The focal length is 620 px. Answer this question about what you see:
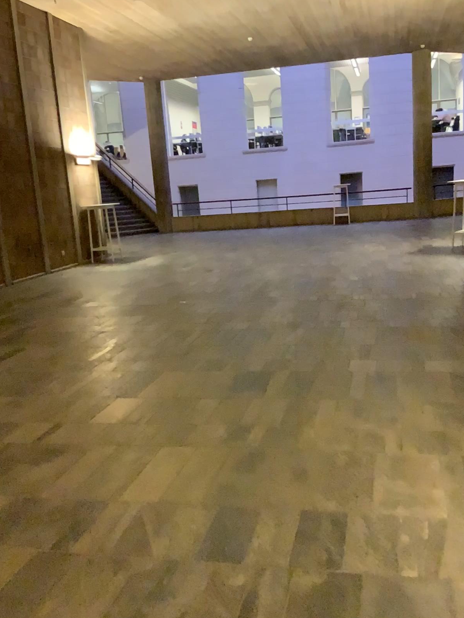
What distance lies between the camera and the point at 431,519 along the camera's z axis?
2.53m

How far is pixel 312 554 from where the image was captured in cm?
236

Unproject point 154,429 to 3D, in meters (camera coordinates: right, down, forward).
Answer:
(-0.46, 0.72, 3.74)

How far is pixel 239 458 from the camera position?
325 centimetres

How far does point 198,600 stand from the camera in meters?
2.16

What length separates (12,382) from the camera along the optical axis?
485cm

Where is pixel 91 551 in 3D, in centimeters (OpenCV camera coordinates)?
(-56, 97, 251)

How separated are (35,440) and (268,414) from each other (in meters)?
1.40

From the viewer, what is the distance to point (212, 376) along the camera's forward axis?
469cm

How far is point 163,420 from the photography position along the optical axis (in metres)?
3.88

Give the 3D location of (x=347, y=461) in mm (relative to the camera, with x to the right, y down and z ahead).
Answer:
(579, 768, 3111)

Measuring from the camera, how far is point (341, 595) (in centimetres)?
212

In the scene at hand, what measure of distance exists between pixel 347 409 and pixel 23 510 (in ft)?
6.36

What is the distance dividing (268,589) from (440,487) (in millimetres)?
1019

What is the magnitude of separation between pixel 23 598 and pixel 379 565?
50.6 inches

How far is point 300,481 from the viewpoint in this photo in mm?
2935
